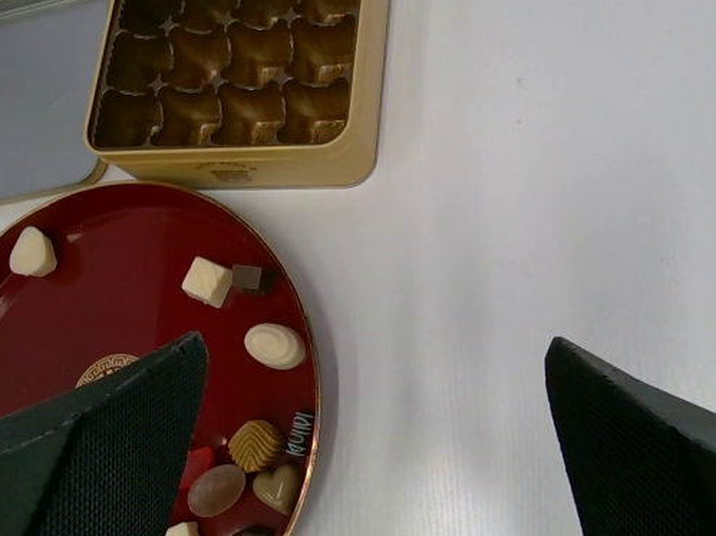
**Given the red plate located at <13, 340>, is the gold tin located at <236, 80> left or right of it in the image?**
right

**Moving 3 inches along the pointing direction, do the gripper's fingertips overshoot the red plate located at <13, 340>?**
no

